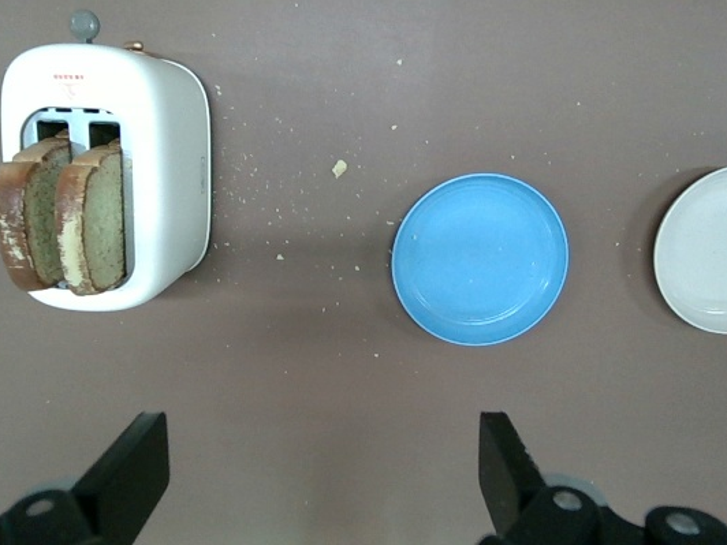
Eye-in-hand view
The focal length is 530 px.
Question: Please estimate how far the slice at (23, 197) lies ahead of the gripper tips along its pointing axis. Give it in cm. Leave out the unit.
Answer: 20.7

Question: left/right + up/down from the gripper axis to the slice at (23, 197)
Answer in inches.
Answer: 8.8 left / 2.5 up

